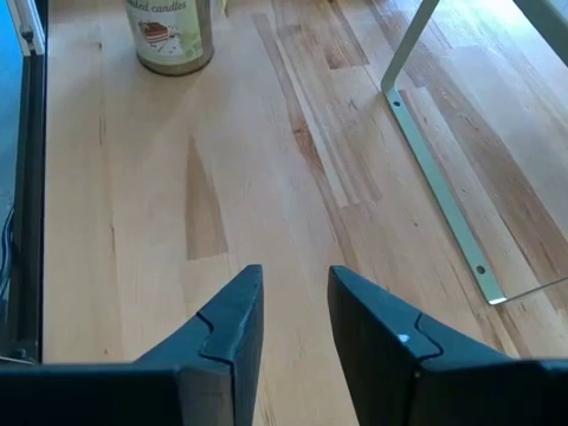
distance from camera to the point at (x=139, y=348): 0.251 metres
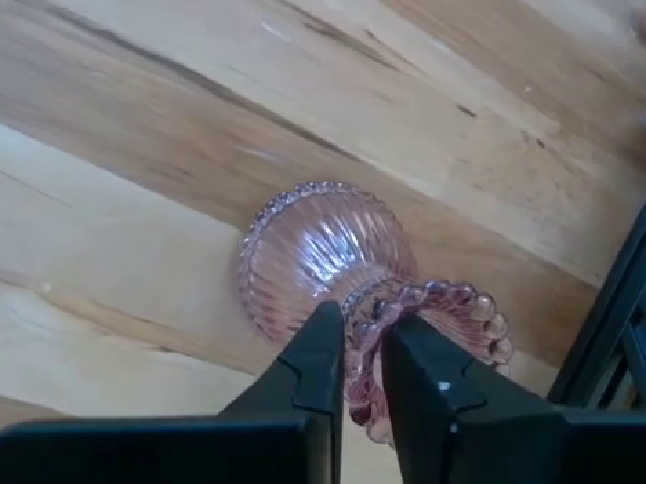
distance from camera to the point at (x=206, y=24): 0.158 metres
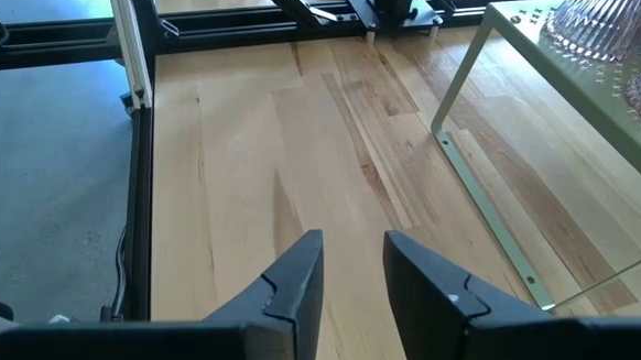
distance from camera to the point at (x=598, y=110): 0.228 metres
